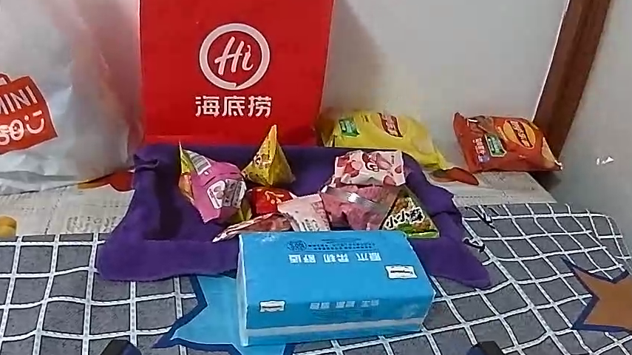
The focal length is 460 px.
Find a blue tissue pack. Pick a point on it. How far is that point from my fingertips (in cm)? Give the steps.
Where the fingertips would meet: at (301, 341), depth ≈ 13.1 cm
Blue tissue pack: at (330, 285), depth ≈ 35.6 cm
Forward = object depth − fingertip depth = 35.6 − 13.1 = 22.5 cm
Right of the fingertips ≈ 2.2 cm
Down from the fingertips ≈ 1.4 cm
Distance = √(forward² + right² + down²) = √(22.5² + 2.2² + 1.4²) = 22.7 cm
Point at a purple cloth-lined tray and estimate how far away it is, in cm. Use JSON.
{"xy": [161, 238], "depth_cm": 43.2}
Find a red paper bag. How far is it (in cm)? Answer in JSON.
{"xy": [230, 31], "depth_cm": 49.9}
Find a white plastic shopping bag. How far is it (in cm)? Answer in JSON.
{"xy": [13, 78], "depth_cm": 41.7}
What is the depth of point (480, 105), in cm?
75.0
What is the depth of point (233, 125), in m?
0.570
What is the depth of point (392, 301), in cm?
35.9
